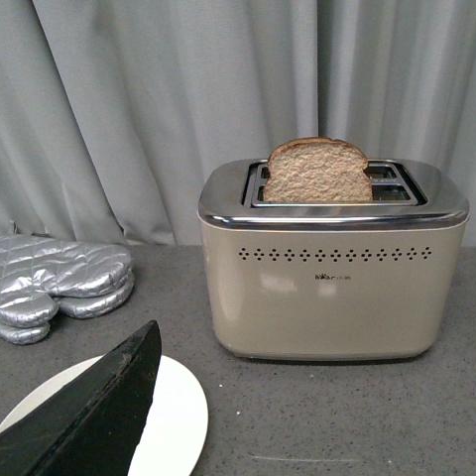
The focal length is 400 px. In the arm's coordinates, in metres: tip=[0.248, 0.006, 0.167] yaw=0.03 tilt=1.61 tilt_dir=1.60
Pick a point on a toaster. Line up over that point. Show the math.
Toaster: at (314, 282)
Where the gripper would land: below the image
Error right in the image ≈ 0.016 m
Error up in the image ≈ 0.222 m
Image right, in the arm's axes = (cos(yaw), sin(yaw)) = (cos(0.03), sin(0.03)) = (1.000, 0.030)
Image up, in the arm's axes = (-sin(yaw), cos(yaw)) = (-0.030, 1.000)
Move = error right · image right + error up · image up = 0.016 · (1.000, 0.030) + 0.222 · (-0.030, 1.000) = (0.009, 0.222) m
Goal = tip + move = (0.248, 0.006) + (0.009, 0.222) = (0.257, 0.228) m
Length of the move = √(0.009² + 0.222²) = 0.222 m
Already lined up (within 0.02 m)? 0.222 ≥ 0.02, so no
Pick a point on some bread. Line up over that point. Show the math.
Bread: at (312, 169)
Where the gripper would land: below the image
Error right in the image ≈ 0.016 m
Error up in the image ≈ 0.279 m
Image right, in the arm's axes = (cos(yaw), sin(yaw)) = (cos(0.03), sin(0.03)) = (1.000, 0.030)
Image up, in the arm's axes = (-sin(yaw), cos(yaw)) = (-0.030, 1.000)
Move = error right · image right + error up · image up = 0.016 · (1.000, 0.030) + 0.279 · (-0.030, 1.000) = (0.008, 0.279) m
Goal = tip + move = (0.248, 0.006) + (0.008, 0.279) = (0.256, 0.285) m
Length of the move = √(0.008² + 0.279²) = 0.279 m
Already lined up (within 0.02 m)? 0.279 ≥ 0.02, so no
